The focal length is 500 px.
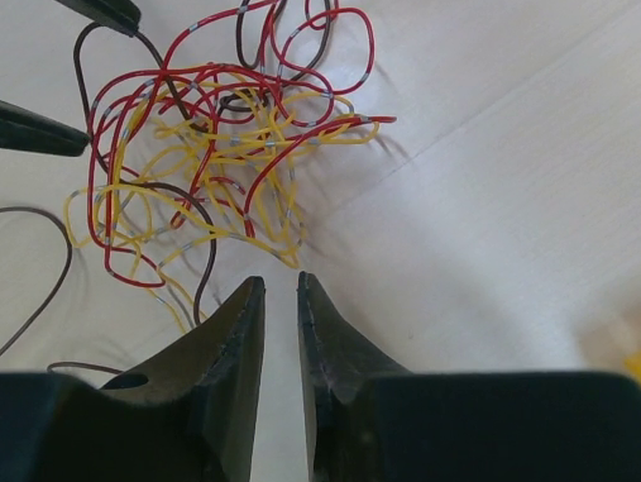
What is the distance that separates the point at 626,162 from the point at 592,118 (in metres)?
0.02

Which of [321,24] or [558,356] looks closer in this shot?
[558,356]

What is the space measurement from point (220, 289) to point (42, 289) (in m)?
0.09

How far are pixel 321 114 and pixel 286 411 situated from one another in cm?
11.6

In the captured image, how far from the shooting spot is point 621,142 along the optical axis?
0.17 meters

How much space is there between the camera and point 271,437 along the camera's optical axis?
19.5cm

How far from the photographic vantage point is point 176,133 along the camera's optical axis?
0.20 metres

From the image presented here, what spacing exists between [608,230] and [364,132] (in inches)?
3.60

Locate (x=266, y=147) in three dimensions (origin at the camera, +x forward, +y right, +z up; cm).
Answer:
(19.2, -2.1, 3.6)

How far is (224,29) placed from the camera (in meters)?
0.20

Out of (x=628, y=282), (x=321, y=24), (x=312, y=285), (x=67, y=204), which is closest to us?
(x=312, y=285)

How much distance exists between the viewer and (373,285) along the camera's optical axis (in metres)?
0.19

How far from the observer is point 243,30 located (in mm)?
202

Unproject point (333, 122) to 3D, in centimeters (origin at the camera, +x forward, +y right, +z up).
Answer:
(18.7, 0.5, 4.5)

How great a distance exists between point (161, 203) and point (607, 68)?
6.92 inches

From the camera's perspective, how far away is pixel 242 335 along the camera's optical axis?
0.318 ft

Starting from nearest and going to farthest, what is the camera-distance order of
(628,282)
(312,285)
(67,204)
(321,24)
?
(312,285), (628,282), (321,24), (67,204)

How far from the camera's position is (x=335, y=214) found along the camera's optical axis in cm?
19.2

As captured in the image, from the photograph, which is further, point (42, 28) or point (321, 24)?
point (42, 28)

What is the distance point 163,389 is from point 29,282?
18.9 centimetres

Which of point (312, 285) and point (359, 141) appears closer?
point (312, 285)

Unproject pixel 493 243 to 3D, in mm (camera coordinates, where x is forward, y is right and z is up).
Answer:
(180, 61, -1)

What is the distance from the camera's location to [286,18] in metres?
0.20
